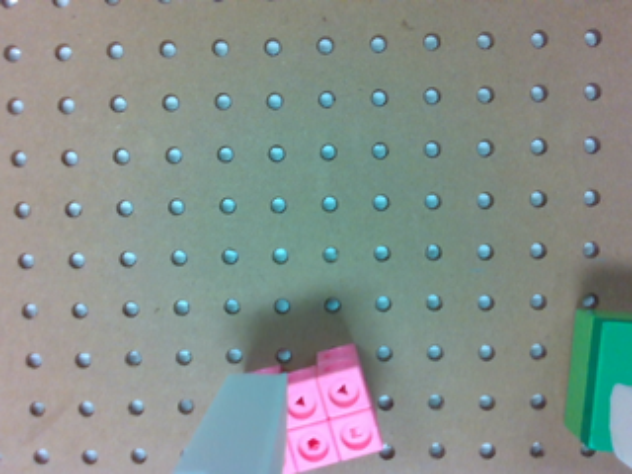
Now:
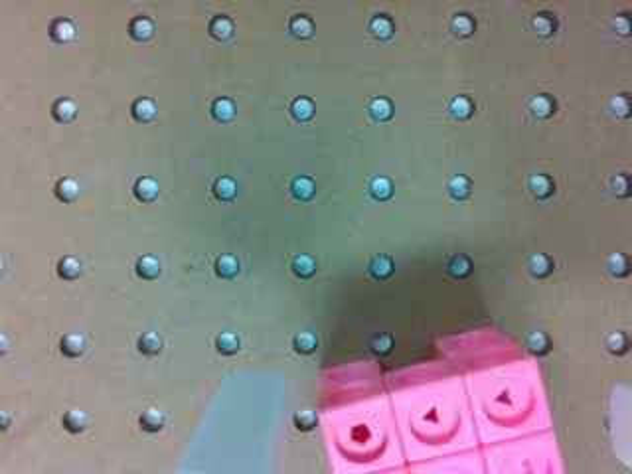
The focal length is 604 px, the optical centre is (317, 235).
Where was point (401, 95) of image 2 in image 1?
[290, 197]
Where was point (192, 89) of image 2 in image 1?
[156, 195]
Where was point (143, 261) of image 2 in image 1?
[127, 305]
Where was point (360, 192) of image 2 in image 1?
[266, 259]
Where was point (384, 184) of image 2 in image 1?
[282, 252]
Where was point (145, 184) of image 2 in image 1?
[127, 255]
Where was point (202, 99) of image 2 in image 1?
[162, 201]
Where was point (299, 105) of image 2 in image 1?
[225, 203]
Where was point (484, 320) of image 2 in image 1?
[348, 339]
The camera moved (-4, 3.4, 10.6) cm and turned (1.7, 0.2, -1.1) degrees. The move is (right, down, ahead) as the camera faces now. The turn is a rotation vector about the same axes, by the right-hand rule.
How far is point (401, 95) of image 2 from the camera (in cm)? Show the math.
In image 1: (290, 197)
Lens distortion: small
Without the rotation = (290, 197) rotated by (-1.7, -0.2, 1.1) degrees = (288, 214)
Disparity in y = 214 - 95 = 119 px
Pixels from centre = 214 - 235 = -21 px
Depth = (focal length * move down - pixels from centre * move ahead) / disparity = (604 * 3.4 - (-21) * 10.6) / 119 = (2053.6 - (-222.6)) / 119 = 2276.2 / 119 = 19.1 cm
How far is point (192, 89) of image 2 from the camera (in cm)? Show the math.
In image 1: (156, 195)
Lens distortion: small
Without the rotation = (156, 195) rotated by (-1.7, -0.2, 1.1) degrees = (155, 210)
Disparity in y = 210 - 89 = 121 px
Pixels from centre = 210 - 235 = -25 px
Depth = (focal length * move down - pixels from centre * move ahead) / disparity = (604 * 3.4 - (-25) * 10.6) / 121 = (2053.6 - (-265)) / 121 = 2318.6 / 121 = 19.2 cm
